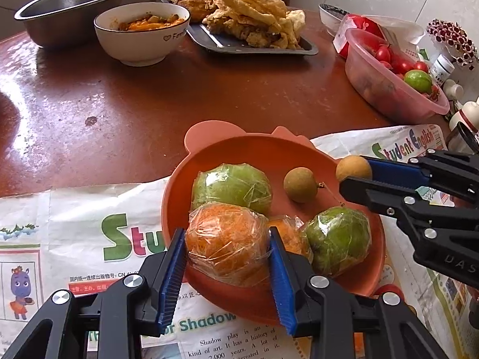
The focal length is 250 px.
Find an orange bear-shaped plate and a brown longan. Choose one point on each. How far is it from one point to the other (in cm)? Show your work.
Orange bear-shaped plate: at (225, 157), depth ≈ 17.8 cm
Brown longan: at (299, 184), depth ≈ 17.1 cm
Offset in the image plane ≈ 5.6 cm
Depth offset = 17.8 − 17.1 = 0.7 cm
Straight-line distance = √(offset in the image plane² + depth offset²) = √(5.6² + 0.7²) = 5.6 cm
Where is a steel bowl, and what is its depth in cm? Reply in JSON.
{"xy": [73, 9], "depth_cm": 20.7}
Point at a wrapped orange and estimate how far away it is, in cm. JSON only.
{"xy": [221, 253], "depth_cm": 9.8}
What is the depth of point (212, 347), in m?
0.12
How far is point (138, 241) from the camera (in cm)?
14.6
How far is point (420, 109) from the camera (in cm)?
25.1
